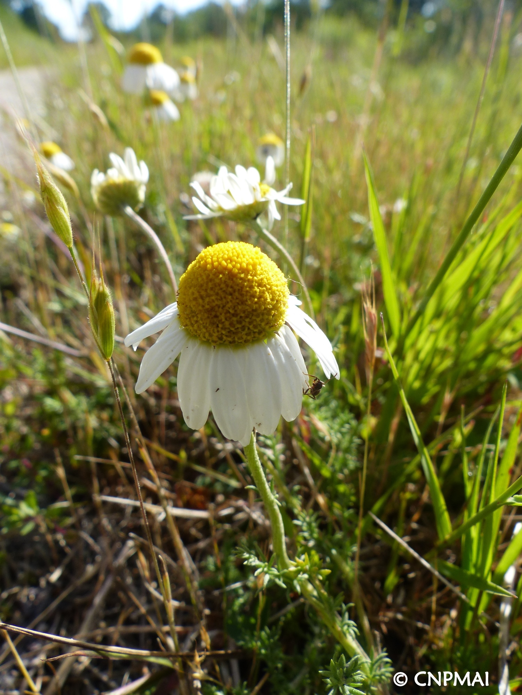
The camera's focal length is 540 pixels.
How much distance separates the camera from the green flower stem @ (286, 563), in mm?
81

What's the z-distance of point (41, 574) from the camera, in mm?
122

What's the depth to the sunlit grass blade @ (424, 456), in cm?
9.0

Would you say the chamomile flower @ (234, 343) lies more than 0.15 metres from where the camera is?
No.

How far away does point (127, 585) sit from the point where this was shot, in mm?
113

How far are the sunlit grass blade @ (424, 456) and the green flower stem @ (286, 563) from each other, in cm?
2.9

